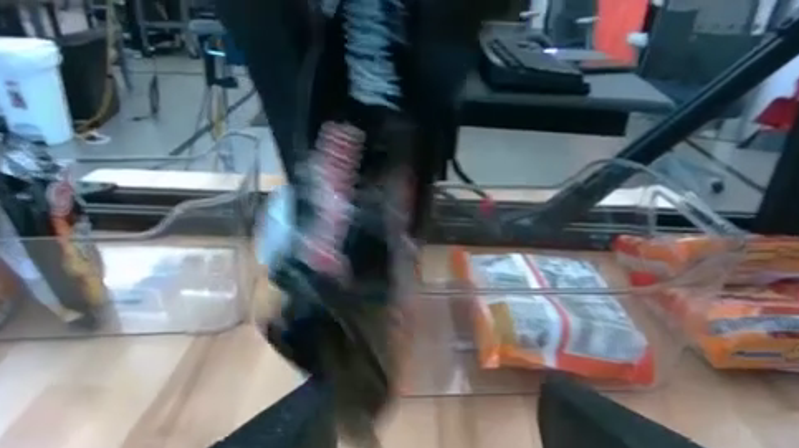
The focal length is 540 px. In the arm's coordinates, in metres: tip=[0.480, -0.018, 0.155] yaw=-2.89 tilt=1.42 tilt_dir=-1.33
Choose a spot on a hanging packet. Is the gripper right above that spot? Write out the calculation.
Hanging packet: pixel (330, 248)
Spot straight below the gripper: below the picture
Error right in the picture ~ -0.026 m
Error up in the picture ~ 0.036 m
Picture right, in the arm's axes = (cos(yaw), sin(yaw)) = (cos(-2.89), sin(-2.89)) = (-0.969, -0.249)
Picture up, in the arm's axes = (-sin(yaw), cos(yaw)) = (0.249, -0.969)
Move = error right * picture right + error up * picture up = -0.026 * (-0.969, -0.249) + 0.036 * (0.249, -0.969) = (0.034, -0.028) m
New position = tip + move = (0.480, -0.018) + (0.034, -0.028) = (0.514, -0.046) m
Length of the move = sqrt(0.034**2 + (-0.028)**2) = 0.044 m
Lined up (within 0.02 m)? 0.044 >= 0.02, so no
